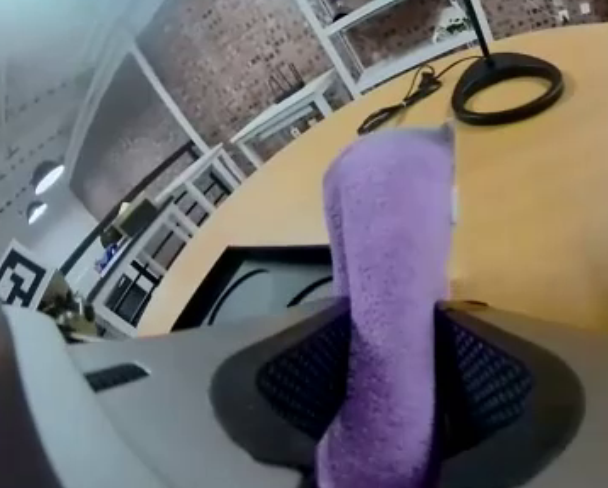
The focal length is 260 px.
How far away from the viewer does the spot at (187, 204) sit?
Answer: 120.7 in
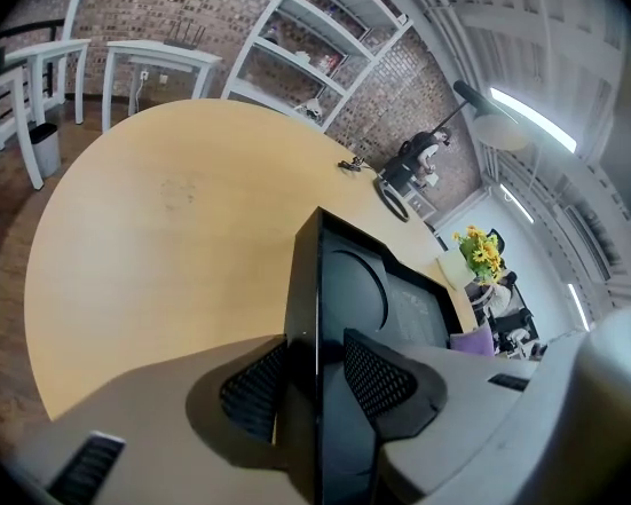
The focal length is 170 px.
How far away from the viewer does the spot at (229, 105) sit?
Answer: 12.8 in
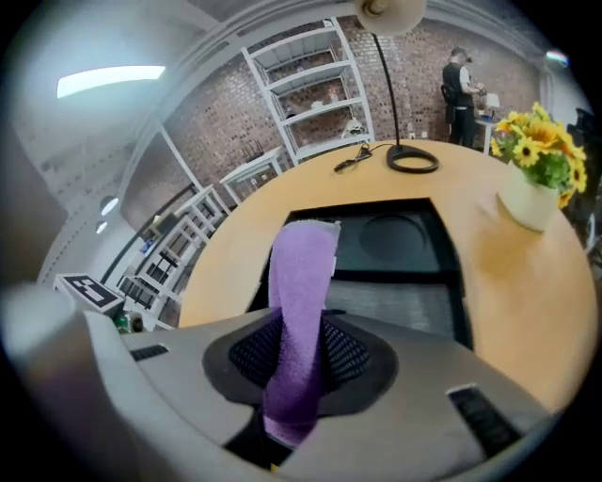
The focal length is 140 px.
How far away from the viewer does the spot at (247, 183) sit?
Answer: 94.6 in
